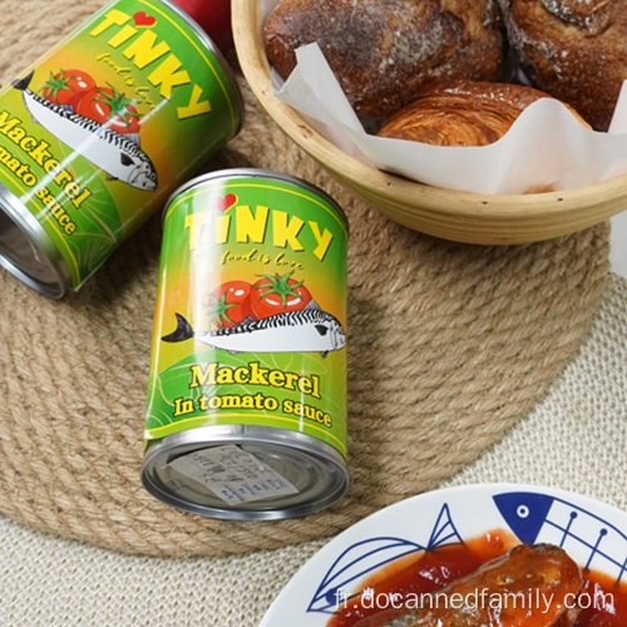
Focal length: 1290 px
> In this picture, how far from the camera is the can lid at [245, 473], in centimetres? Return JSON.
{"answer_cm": 48.3}
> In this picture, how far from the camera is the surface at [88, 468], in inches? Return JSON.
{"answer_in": 21.0}
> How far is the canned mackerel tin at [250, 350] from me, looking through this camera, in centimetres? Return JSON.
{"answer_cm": 46.5}
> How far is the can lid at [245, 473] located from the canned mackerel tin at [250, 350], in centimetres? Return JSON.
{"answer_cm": 5.0}
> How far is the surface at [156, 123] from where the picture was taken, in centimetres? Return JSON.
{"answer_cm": 52.4}
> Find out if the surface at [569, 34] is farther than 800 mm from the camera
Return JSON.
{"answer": false}
